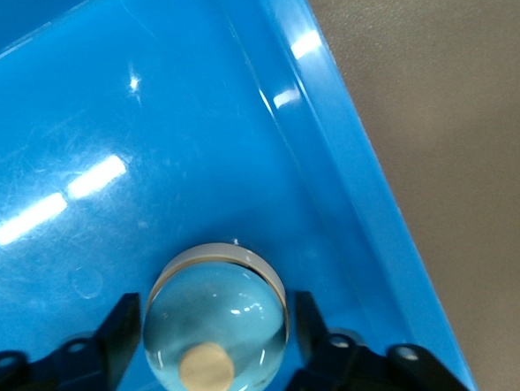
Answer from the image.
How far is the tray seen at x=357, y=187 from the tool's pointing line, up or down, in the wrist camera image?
6.1 centimetres up.
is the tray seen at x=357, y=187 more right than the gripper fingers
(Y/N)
Y.
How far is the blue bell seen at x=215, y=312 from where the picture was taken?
12.3 centimetres.
